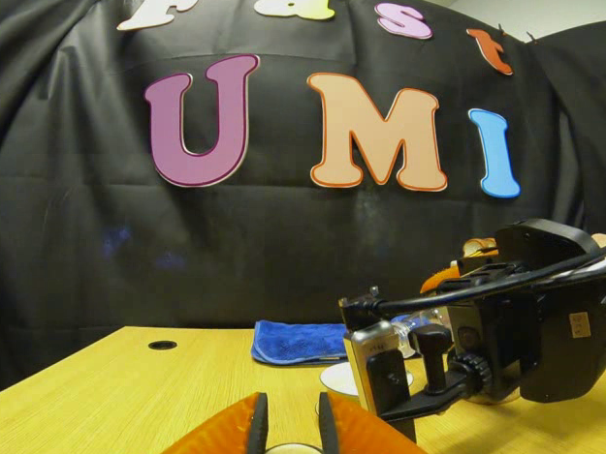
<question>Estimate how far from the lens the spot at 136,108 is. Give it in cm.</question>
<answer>62.1 cm or so.</answer>
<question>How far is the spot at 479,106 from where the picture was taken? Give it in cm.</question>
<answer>Around 74.5 cm.</answer>
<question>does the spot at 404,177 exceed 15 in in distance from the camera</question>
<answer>yes</answer>
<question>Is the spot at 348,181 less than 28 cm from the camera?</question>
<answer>no</answer>
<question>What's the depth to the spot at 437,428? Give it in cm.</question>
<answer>I'd say 21.1 cm.</answer>
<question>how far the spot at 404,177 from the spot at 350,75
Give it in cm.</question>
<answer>Around 32.8 cm, point to point.</answer>
